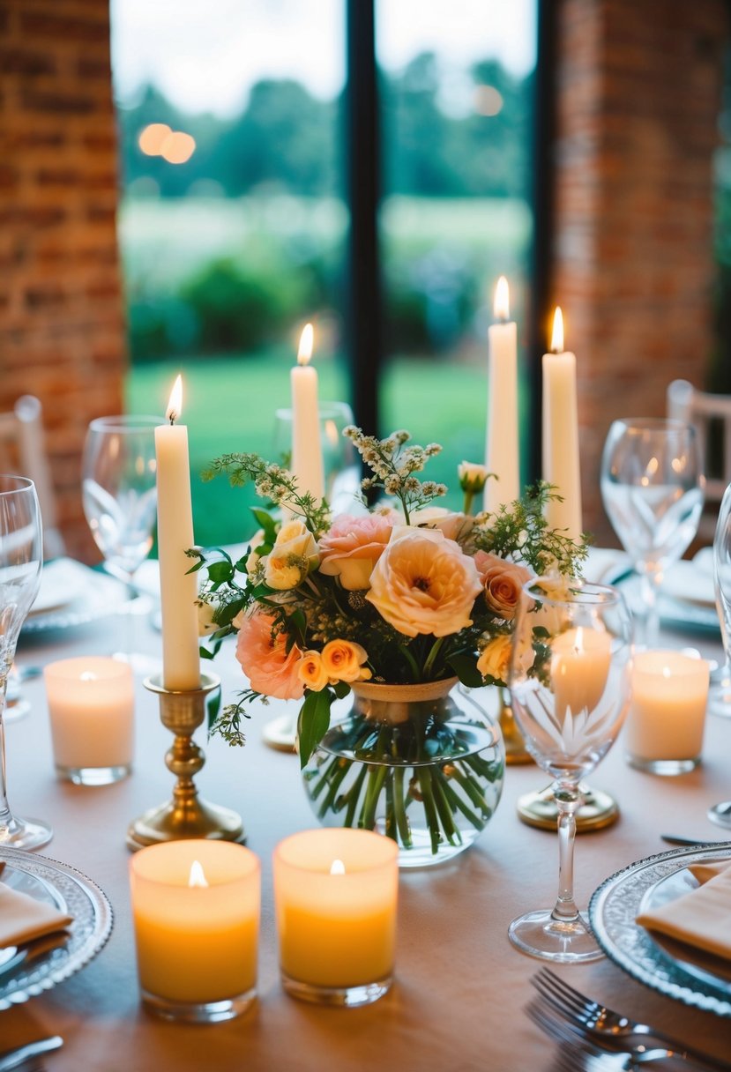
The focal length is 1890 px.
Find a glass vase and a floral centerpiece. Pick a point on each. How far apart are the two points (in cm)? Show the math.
Glass vase: at (409, 768), depth ~ 106.7 cm
Floral centerpiece: at (376, 600), depth ~ 101.4 cm
Difference in the image plane ~ 9.8 cm
Depth difference = 106.7 - 101.4 = 5.3 cm
Straight-line distance = sqrt(difference in the image plane**2 + depth difference**2) = sqrt(9.8**2 + 5.3**2) = 11.1 cm
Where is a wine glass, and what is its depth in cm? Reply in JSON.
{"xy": [570, 725], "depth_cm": 95.9}
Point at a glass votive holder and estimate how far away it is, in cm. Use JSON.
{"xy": [197, 928], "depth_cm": 91.8}
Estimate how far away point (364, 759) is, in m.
1.068
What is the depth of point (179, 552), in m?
1.088
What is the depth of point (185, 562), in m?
1.091
